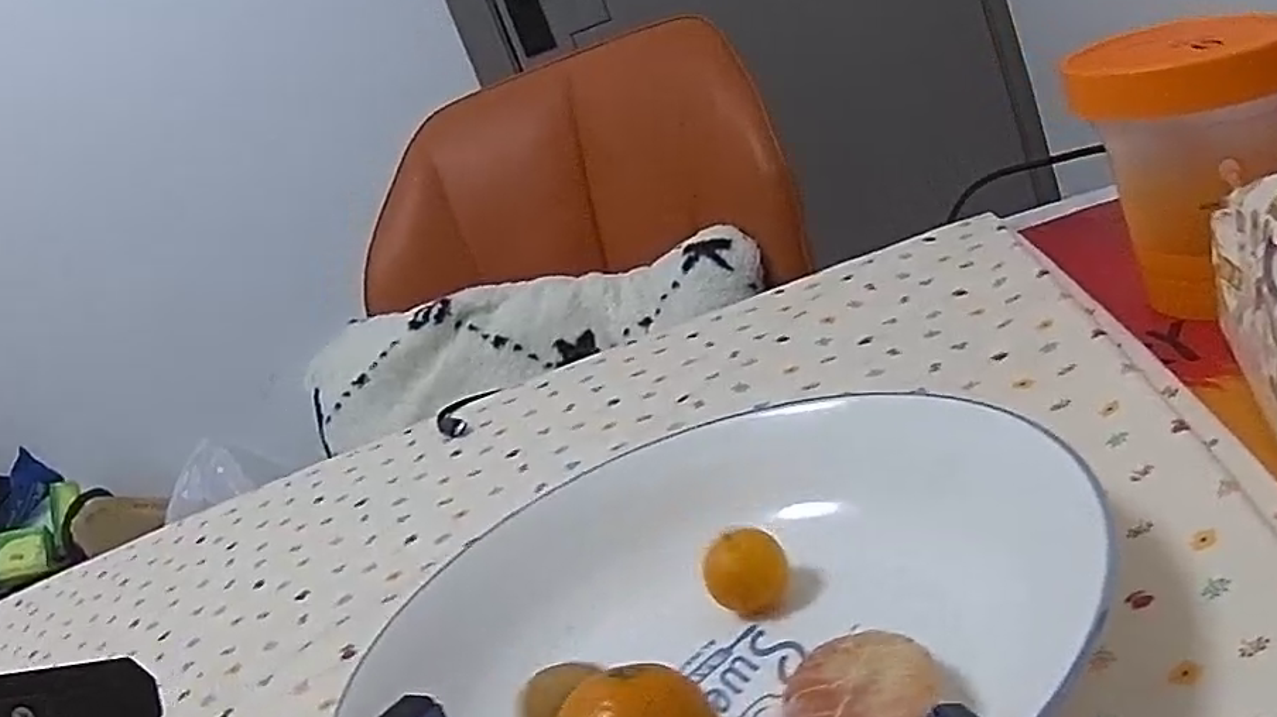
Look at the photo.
Prompt: Width of the fruit seen at 746,568 please.
Response: about 1.0 in

Prompt: Please tell me the depth of the white plate as seen from the camera.
Response: about 11.2 in

Prompt: How far back from the lens is the fruit seen at 746,568?
Response: about 11.7 in

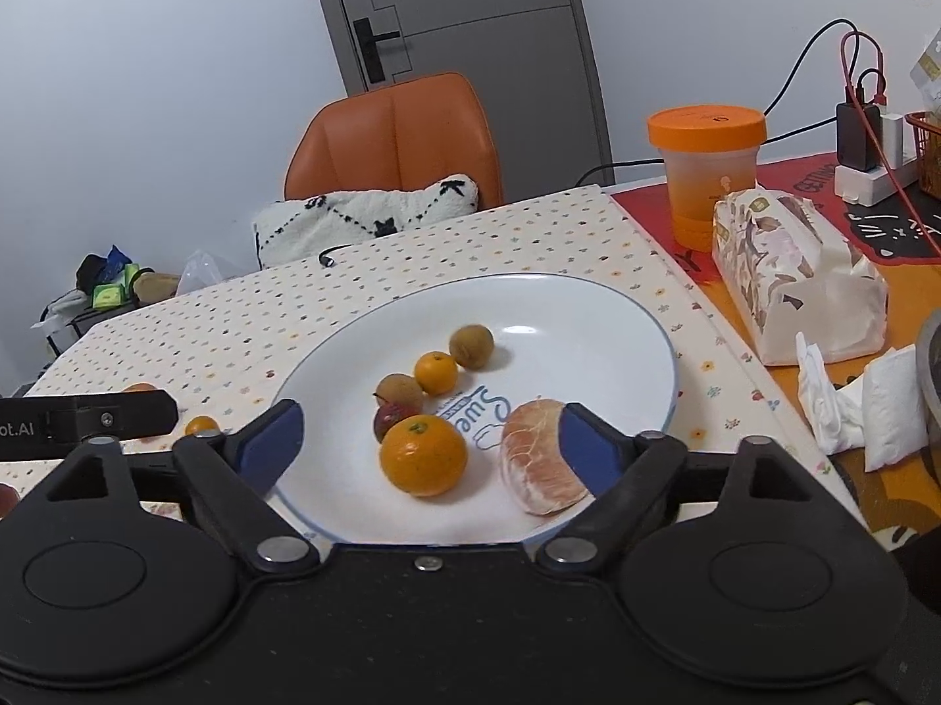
Prompt: Width of the brown round fruit seen at 471,344 please.
Response: about 1.0 in

Prompt: Please tell me the depth of the peeled pomelo segment as seen from the camera.
Response: about 7.2 in

Prompt: How far back from the lens is the brown round fruit seen at 471,344?
Response: about 11.0 in

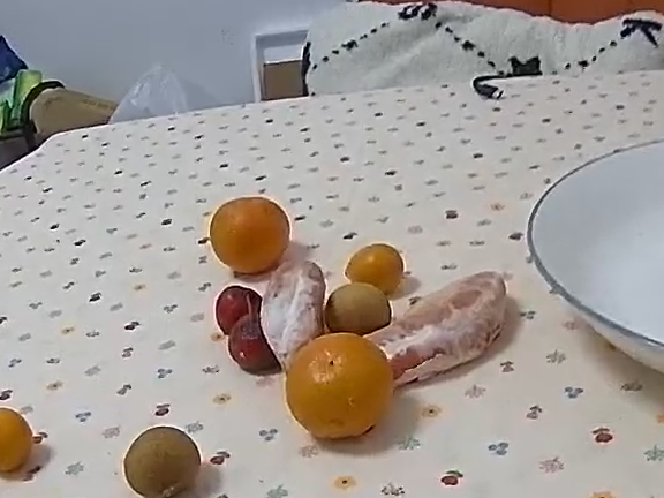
Prompt: Width of the larger orange seen at 337,384 please.
Response: about 1.5 in

Prompt: Please tell me the depth of the small orange seen at 247,228 as seen from the camera.
Response: about 16.7 in

Prompt: How far back from the lens is the kiwi seen at 164,458?
Response: about 11.6 in

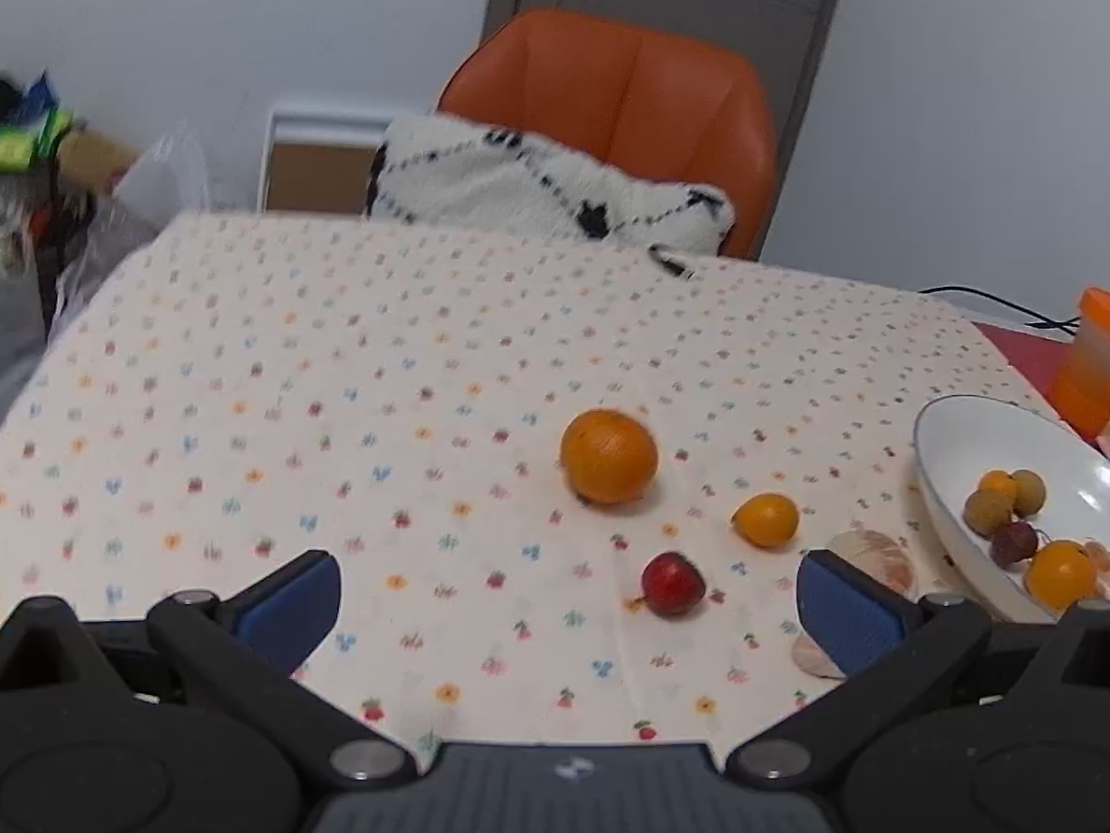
Prompt: Width of the tiny orange fruit seen at 767,519 please.
Response: about 1.0 in

Prompt: Please tell me the depth of the tiny orange fruit seen at 767,519 as seen from the camera.
Response: about 11.4 in

Prompt: How far back from the lens is the red fruit seen at 674,586?
Response: about 9.7 in

